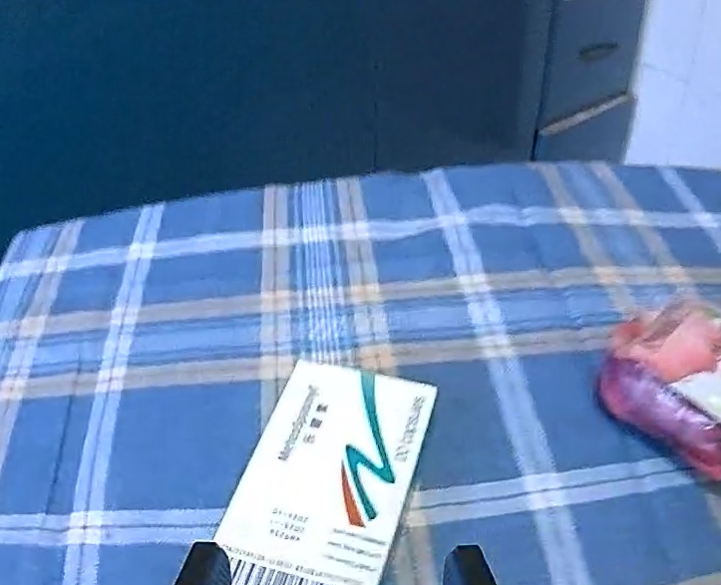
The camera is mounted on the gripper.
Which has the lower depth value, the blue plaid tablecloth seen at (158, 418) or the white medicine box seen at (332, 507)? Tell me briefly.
The white medicine box is nearer the lens.
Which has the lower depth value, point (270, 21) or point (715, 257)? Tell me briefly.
Point (715, 257) is nearer the lens.
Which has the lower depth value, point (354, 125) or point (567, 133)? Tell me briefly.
Point (354, 125) is nearer the lens.
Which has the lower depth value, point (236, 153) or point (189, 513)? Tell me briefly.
Point (189, 513) is nearer the lens.
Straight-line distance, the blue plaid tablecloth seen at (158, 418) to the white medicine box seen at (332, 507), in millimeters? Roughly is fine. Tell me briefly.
83 mm
